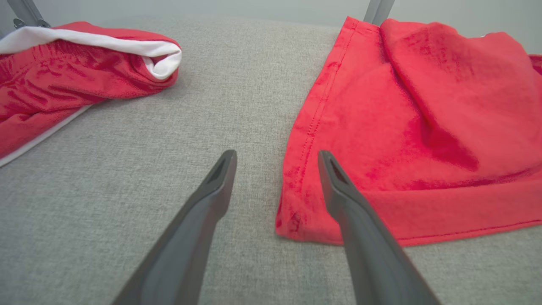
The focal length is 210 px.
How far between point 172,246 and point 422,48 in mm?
265

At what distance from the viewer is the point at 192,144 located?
15.0cm

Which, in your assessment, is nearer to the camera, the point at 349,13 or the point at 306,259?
the point at 306,259

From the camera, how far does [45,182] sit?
12.6 cm

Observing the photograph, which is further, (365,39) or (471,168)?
(365,39)

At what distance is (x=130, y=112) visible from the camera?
0.545 feet

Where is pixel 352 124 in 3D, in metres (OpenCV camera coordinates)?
(0.065, -0.017, 0.163)

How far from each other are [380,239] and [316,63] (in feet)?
0.688

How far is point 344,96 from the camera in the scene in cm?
18.0

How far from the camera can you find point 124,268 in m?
0.104

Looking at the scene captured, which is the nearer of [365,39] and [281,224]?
[281,224]

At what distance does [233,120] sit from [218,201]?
96 millimetres

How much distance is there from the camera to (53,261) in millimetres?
102

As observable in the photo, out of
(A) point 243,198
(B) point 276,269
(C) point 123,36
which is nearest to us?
(B) point 276,269

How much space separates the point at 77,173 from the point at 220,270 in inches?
4.49

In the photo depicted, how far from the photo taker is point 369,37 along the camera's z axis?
0.854 ft

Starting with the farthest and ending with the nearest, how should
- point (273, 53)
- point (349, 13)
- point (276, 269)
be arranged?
point (349, 13) > point (273, 53) > point (276, 269)

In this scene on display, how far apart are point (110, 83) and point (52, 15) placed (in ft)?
2.428

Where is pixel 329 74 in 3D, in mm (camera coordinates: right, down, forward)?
(58, -71, 204)

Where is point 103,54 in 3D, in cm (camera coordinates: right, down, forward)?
(-13.0, -7.1, 15.4)

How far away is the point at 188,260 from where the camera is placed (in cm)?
6.2

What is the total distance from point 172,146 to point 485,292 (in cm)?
21.4

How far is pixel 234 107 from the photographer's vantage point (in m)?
0.176
